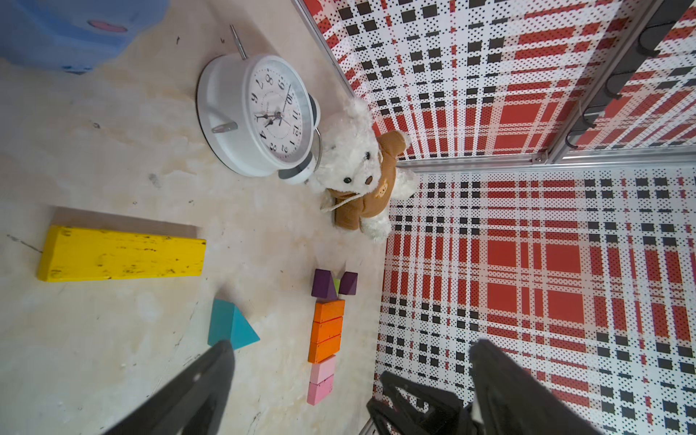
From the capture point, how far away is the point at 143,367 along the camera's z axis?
18.8 cm

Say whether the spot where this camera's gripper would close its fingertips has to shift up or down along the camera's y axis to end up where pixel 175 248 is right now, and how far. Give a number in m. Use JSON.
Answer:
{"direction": "up", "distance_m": 0.026}

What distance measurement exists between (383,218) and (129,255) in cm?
43.1

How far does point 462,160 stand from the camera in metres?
0.777

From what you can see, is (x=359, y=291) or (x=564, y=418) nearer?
(x=564, y=418)

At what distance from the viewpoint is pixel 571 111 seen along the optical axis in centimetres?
51.9

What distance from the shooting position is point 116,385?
0.173 metres

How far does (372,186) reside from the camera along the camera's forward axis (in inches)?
14.91

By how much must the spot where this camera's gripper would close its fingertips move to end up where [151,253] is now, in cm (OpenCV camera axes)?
(-14.6, -2.4, 8.3)

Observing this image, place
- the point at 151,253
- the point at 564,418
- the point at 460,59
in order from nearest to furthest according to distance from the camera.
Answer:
the point at 564,418 < the point at 151,253 < the point at 460,59

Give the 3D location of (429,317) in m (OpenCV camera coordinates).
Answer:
(0.235, 0.288, 0.739)

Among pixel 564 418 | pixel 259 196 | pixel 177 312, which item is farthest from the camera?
pixel 259 196

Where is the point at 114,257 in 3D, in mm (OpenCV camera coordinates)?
(-155, 26, 160)

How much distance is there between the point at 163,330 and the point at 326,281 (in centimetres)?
22.6

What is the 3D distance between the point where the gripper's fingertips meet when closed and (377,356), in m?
0.773

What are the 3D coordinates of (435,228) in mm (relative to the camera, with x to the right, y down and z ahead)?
(273, 39, 789)

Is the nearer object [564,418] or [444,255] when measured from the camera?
[564,418]

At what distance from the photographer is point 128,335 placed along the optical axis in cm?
17.9

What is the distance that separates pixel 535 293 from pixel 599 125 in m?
0.403

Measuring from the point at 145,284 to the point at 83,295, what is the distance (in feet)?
0.111

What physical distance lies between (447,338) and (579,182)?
21.42 inches

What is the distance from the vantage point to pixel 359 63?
507mm

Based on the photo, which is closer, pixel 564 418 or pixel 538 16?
pixel 564 418

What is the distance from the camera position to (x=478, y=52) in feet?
1.434

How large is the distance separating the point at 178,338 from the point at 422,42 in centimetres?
53.0

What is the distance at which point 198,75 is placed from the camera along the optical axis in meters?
0.218

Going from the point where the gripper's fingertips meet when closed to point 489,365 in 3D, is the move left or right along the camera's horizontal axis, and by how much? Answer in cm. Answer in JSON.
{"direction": "right", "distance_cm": 4.6}
